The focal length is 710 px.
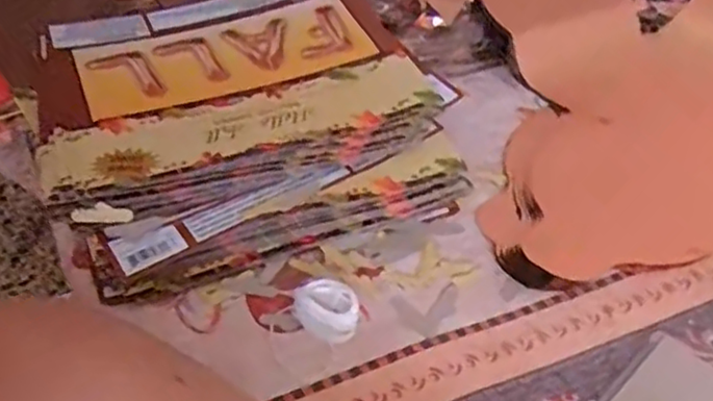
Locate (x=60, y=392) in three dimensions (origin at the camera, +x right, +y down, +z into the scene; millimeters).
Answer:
(-113, 73, 265)

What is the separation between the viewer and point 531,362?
0.333m

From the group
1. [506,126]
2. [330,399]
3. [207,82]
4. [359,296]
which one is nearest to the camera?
[330,399]

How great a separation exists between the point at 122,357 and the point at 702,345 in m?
0.267

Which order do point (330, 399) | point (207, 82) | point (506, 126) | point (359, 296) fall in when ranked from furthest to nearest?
point (506, 126), point (207, 82), point (359, 296), point (330, 399)

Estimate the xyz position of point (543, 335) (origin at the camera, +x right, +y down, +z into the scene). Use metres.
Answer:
(0.091, 0.066, 0.344)

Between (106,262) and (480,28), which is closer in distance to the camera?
(106,262)

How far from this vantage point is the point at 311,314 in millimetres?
340

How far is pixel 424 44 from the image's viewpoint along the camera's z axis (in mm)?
494

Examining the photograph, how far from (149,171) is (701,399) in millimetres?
280

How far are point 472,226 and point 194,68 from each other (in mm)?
182

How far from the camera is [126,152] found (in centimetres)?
35.8

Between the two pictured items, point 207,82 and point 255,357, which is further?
point 207,82

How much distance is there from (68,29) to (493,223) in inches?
11.16

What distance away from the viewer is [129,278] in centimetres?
33.4

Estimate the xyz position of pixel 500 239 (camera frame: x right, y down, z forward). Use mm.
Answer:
(77, 21, 382)

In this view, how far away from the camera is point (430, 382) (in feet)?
1.052

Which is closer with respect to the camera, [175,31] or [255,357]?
[255,357]

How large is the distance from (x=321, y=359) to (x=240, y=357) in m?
0.037

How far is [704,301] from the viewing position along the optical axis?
0.362 meters

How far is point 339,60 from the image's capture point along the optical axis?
16.54 inches

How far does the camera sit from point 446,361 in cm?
32.8

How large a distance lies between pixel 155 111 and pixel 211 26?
0.088 metres
